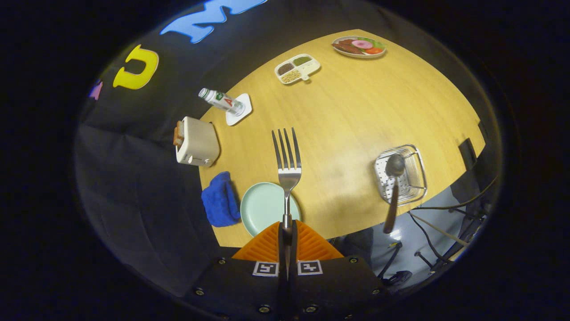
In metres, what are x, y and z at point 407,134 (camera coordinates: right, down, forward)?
(0.279, -0.085, 0.246)

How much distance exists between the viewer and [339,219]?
11.75 inches

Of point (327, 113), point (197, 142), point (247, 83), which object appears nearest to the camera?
point (327, 113)

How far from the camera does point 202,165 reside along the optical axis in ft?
1.646

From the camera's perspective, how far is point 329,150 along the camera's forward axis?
1.111 feet

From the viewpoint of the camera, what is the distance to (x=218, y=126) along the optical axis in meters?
0.595

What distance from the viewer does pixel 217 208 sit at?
403 millimetres

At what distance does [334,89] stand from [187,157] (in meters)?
0.532

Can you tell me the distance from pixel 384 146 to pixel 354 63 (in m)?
0.335

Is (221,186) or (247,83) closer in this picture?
(221,186)

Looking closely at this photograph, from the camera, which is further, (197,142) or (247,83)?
(247,83)

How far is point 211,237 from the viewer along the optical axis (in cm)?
60.5

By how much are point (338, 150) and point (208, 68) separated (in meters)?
0.601

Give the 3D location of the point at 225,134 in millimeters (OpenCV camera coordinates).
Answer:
(-255, -151, 552)

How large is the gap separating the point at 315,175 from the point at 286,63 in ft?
1.676

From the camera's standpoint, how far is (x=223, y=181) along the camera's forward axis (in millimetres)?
421

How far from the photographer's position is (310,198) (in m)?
0.342
